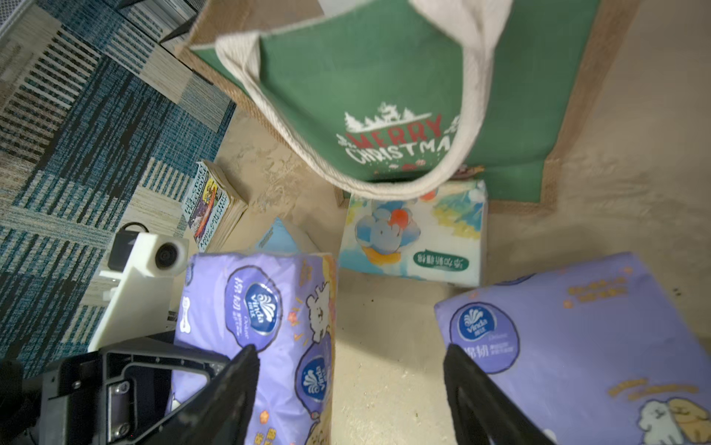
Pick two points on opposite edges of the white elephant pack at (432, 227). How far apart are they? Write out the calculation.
True span: about 13.6 cm
Edge pixels: (347, 216), (484, 234)
Span in pixels = sqrt((484 - 347)^2 + (234 - 216)^2) = 138 px
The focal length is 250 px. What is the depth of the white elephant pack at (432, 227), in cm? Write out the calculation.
Distance = focal length * true span / span in pixels = 250 * 13.6 / 138 = 24.6 cm
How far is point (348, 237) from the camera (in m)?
0.27
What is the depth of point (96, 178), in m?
0.52
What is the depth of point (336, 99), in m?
0.17
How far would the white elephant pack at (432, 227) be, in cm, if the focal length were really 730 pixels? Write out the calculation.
Distance = focal length * true span / span in pixels = 730 * 13.6 / 138 = 71.9 cm
